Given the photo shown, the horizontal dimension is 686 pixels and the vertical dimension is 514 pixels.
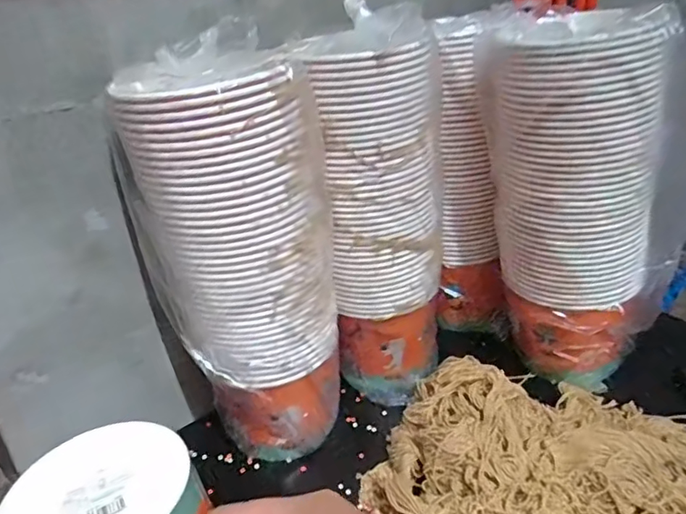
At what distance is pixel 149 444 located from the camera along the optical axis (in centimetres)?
42.9

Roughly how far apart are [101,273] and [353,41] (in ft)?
1.23

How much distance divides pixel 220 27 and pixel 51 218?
0.869 ft

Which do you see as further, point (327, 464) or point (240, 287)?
point (327, 464)

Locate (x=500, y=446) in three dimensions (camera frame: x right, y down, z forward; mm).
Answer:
(162, 194, 538)

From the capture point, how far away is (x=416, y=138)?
0.56 metres

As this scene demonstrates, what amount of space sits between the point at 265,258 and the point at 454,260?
1.068 ft

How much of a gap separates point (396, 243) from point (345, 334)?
165mm

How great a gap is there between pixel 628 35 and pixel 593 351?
1.191ft

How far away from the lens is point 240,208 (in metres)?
0.47

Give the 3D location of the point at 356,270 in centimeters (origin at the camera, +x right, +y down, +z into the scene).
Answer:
(1.5, 1.6, 61.9)

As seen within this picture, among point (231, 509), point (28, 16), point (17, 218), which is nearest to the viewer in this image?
point (231, 509)

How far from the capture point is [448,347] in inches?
32.65

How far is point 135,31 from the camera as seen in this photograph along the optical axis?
538 millimetres

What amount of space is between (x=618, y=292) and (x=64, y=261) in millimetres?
614

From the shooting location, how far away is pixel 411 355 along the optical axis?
2.265 feet

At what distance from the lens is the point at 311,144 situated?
1.648ft

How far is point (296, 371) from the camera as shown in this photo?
54.7 cm

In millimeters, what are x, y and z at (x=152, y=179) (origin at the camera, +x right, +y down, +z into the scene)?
(-166, -68, 458)

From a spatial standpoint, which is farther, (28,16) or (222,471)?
(222,471)

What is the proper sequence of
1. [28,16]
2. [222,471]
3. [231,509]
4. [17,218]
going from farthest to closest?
1. [222,471]
2. [17,218]
3. [28,16]
4. [231,509]

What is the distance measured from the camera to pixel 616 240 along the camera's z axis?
0.57m

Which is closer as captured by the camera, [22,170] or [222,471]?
[22,170]
